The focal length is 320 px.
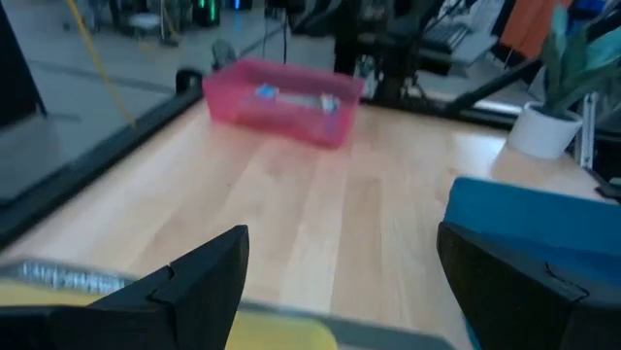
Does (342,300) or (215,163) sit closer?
(342,300)

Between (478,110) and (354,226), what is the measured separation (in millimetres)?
504

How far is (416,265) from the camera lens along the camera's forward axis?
13.22 inches

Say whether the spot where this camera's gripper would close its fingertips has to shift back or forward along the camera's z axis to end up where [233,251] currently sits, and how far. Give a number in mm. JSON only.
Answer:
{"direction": "back", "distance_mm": 20}

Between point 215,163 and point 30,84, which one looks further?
point 30,84

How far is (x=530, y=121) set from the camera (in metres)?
0.575

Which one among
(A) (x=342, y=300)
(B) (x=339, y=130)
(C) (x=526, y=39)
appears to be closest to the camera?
(A) (x=342, y=300)

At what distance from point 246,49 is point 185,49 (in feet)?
2.467

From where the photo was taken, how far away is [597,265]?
14.31 inches

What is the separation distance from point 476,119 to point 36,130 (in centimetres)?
254.1

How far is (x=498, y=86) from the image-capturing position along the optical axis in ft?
2.089

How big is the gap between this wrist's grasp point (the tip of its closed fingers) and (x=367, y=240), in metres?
0.257

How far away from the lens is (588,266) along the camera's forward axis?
0.360 metres

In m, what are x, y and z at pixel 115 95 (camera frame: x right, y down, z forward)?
(-1.633, -0.681, 2.576)

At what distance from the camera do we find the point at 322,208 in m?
0.394

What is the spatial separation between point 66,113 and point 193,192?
99.72 inches

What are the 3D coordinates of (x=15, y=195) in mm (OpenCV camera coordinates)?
(-1468, 87, 1530)

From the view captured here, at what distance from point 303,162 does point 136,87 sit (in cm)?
286.3

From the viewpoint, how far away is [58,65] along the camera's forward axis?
293.3cm

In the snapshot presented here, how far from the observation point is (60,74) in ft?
9.172

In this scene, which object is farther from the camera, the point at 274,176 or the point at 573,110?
the point at 573,110

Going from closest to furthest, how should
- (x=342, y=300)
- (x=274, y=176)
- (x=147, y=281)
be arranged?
(x=147, y=281) → (x=342, y=300) → (x=274, y=176)

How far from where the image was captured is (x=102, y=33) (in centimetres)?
392.8

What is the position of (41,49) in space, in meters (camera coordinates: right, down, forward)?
(-2.821, -1.337, 3.224)

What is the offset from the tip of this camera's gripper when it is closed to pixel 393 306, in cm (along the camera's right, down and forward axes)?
(6.4, 10.0, 18.2)

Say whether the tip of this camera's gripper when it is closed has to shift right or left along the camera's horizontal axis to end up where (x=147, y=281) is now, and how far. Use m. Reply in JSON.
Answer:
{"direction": "left", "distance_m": 0.045}

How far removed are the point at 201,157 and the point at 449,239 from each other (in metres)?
0.410
